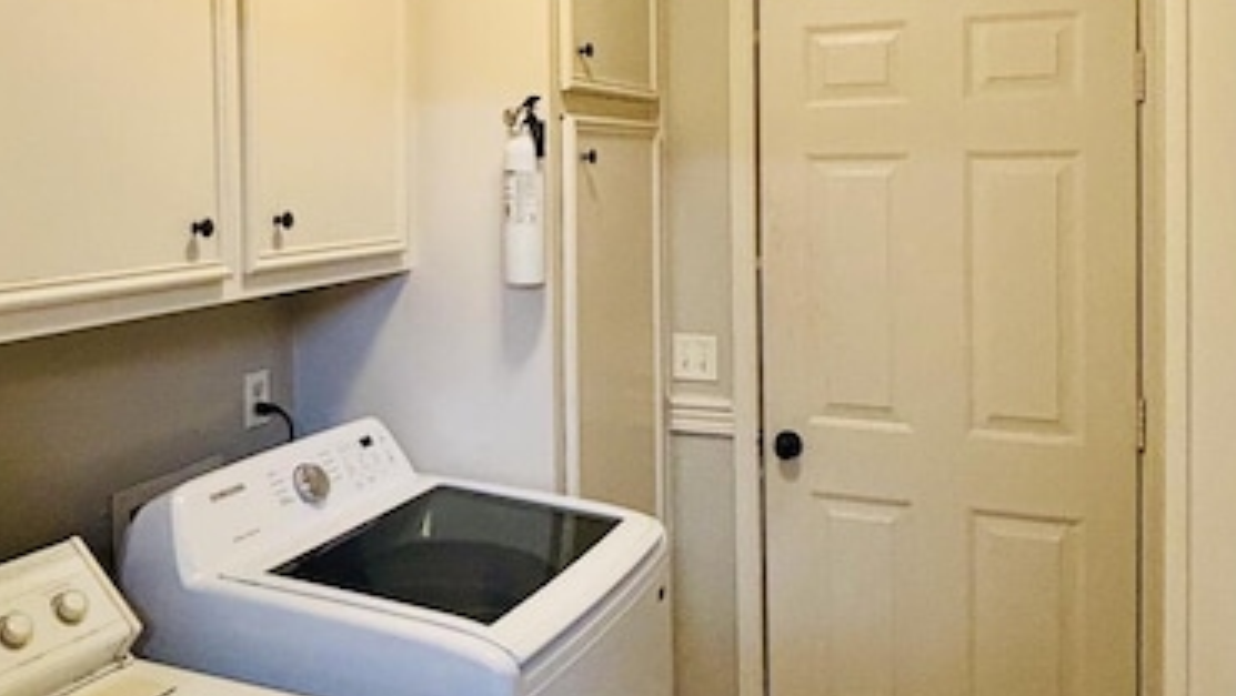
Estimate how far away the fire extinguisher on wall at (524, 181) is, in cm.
214.5
